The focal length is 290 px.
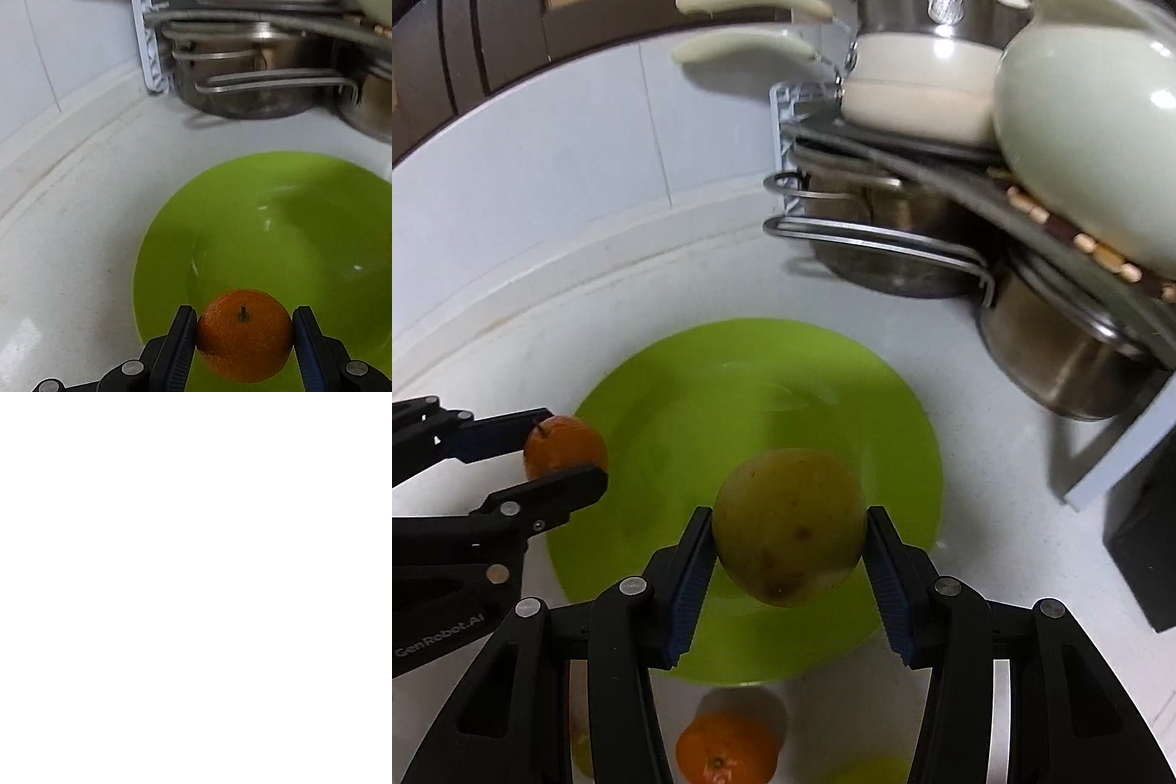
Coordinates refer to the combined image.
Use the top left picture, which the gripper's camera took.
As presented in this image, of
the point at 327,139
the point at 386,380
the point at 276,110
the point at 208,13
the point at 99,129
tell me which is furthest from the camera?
the point at 99,129

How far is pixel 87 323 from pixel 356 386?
0.573ft

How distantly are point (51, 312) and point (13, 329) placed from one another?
41mm

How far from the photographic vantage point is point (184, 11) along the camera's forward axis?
0.864ft

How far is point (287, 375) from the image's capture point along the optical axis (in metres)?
0.131

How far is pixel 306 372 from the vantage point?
0.248ft

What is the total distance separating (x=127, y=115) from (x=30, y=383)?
31.9 cm

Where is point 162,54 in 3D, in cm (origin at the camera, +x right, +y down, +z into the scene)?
(-4.9, -18.4, 34.7)

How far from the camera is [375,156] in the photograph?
0.259 meters

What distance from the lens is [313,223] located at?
0.205 meters

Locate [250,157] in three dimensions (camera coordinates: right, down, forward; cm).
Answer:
(4.4, -3.2, 24.0)

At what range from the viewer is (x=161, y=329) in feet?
0.501

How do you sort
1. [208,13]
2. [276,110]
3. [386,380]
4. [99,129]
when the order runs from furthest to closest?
[99,129] → [276,110] → [208,13] → [386,380]

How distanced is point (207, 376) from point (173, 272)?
70 millimetres

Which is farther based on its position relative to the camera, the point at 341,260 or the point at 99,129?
the point at 99,129

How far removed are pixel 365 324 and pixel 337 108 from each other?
25.7cm

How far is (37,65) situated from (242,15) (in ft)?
0.701

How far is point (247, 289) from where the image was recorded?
0.110 metres

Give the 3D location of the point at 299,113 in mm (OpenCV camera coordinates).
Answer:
(117, -100, 321)

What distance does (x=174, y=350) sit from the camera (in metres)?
0.081

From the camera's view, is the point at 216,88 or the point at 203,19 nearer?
the point at 216,88

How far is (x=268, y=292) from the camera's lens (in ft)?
0.567
